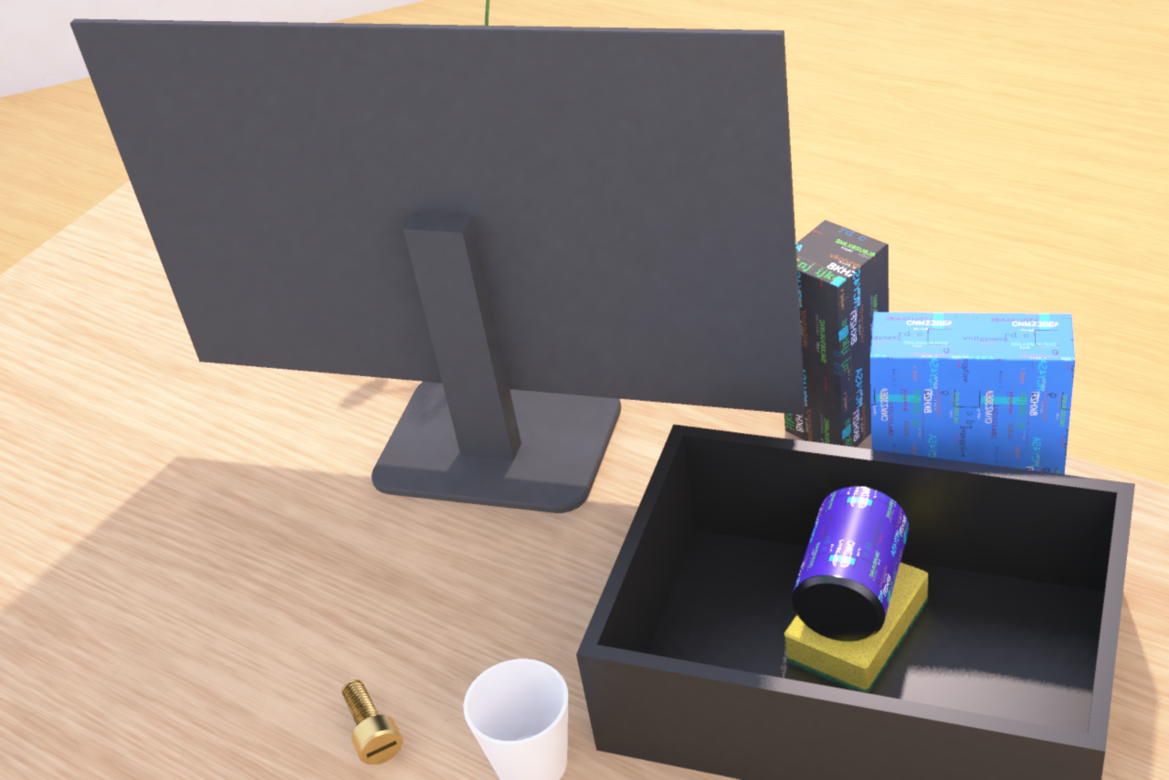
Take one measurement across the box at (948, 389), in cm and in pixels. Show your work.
True span: about 16.1 cm
Edges: (871, 386), (1071, 394)
Apparent span = sqrt((1071 - 871)^2 + (394 - 386)^2) = 200 px
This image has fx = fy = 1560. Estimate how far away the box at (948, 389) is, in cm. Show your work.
Depth = focal length * true span / apparent span = 1560 * 16.1 / 200 = 125.6 cm
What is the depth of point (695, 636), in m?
1.323
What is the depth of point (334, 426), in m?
1.597
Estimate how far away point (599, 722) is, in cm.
122.4
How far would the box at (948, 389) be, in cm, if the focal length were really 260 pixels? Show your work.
Depth = focal length * true span / apparent span = 260 * 16.1 / 200 = 20.9 cm
